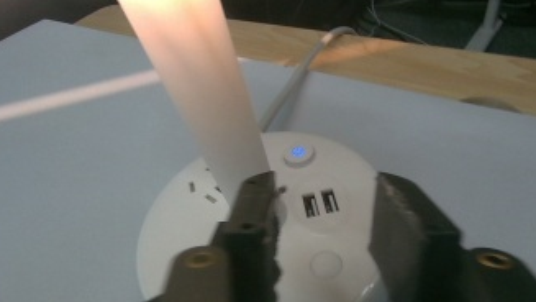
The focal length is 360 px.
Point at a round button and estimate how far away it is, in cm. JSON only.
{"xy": [327, 263], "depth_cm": 13.8}
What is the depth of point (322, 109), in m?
0.251
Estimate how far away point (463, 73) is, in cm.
28.9
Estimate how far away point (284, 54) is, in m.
0.350
